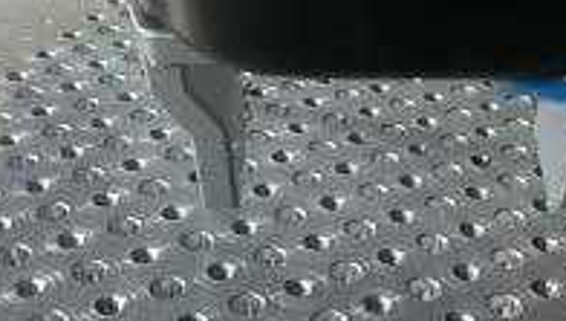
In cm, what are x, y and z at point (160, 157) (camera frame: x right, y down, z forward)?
(-3.7, -0.1, 26.6)

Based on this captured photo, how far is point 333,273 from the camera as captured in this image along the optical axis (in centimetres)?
22.5

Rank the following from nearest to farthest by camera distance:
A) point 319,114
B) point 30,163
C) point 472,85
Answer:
1. point 30,163
2. point 319,114
3. point 472,85

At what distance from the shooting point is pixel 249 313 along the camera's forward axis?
0.209 meters

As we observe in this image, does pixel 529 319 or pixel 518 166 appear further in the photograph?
pixel 518 166

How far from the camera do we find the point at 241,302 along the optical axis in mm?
213

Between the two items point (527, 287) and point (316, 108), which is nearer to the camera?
point (527, 287)

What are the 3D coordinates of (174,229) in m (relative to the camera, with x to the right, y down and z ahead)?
(-0.029, 0.018, 0.234)

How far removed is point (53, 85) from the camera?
30.3 cm

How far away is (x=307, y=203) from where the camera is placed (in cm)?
24.9

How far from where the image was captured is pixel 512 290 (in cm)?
22.0

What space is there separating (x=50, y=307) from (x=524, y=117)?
0.576 ft

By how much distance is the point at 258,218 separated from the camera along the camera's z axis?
24.2 cm

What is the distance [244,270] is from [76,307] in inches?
1.62

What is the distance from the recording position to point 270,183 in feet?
0.843

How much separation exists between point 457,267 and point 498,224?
0.081ft

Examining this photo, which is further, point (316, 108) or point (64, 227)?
point (316, 108)

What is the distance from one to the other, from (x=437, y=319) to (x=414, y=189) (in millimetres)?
58

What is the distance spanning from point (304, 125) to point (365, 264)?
75mm

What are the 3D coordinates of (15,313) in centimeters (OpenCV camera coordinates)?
(-6.0, 3.5, 20.4)

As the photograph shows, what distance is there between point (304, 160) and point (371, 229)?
0.038 m

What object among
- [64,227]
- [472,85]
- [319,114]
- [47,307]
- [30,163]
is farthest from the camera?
[472,85]

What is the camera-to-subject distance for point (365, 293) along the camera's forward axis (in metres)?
0.216
